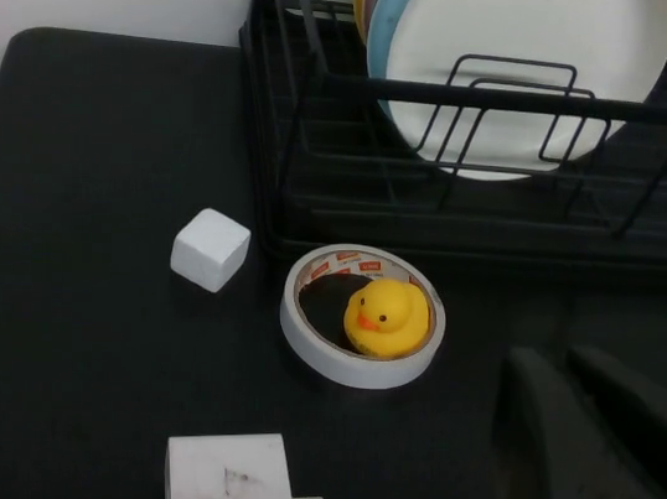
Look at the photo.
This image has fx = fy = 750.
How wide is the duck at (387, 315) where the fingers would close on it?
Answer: 4.9 centimeters.
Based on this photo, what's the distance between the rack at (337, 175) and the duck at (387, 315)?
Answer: 15.2 centimeters.
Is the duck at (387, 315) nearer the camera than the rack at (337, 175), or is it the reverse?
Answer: The duck.
